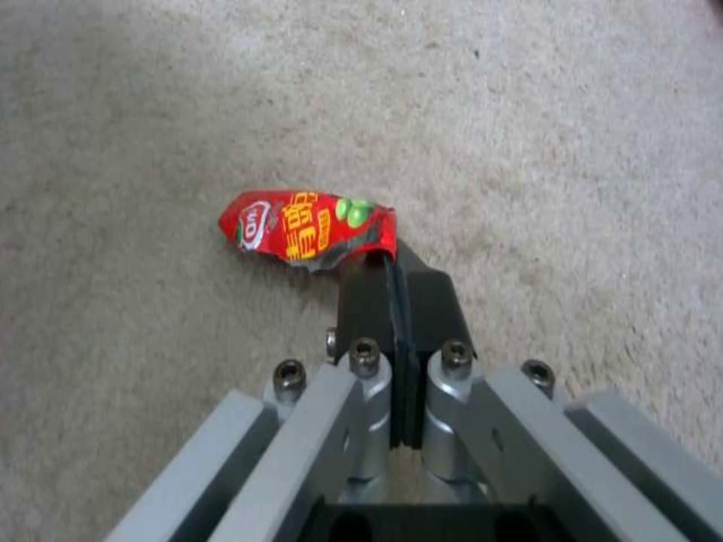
Comparing the point at 642,66 with the point at 276,497, the nearer to the camera is the point at 276,497.
The depth of the point at 475,293 is 0.159 m.
The estimated distance from the point at 642,66 to the point at 648,388 is 0.180 m.
Along the camera's viewing axis, the point at 525,80 is 0.223 m out.
The distance from the camera to the point at 648,388 comes out to 0.148 m.
The depth of the point at 387,227 is 0.134 m.
The camera is separated from the point at 492,330 by 0.152 m.
